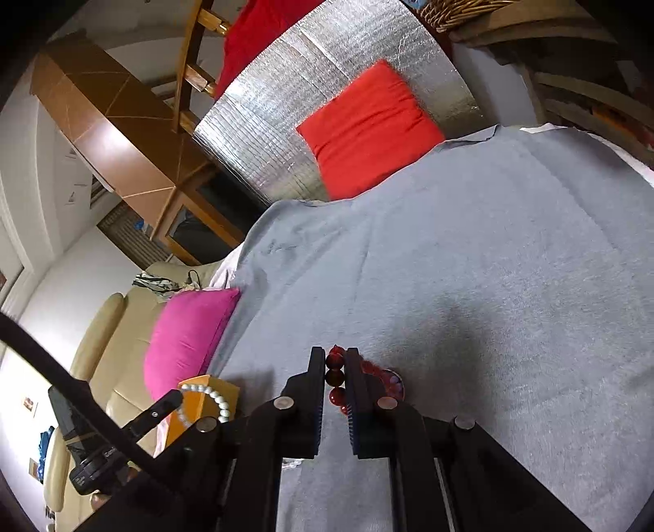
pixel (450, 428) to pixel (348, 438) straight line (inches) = 7.0
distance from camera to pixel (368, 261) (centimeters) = 38.3
